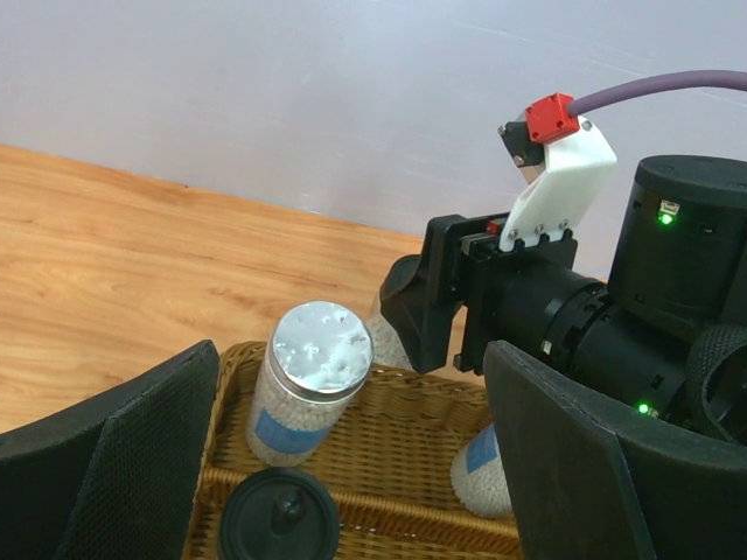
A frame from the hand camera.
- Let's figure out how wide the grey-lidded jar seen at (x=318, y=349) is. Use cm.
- 5.3 cm
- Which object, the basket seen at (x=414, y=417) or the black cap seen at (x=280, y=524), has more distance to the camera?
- the basket
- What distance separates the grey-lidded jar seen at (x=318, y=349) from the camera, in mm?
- 273 mm
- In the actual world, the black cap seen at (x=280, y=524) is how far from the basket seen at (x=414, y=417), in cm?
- 19.8 cm
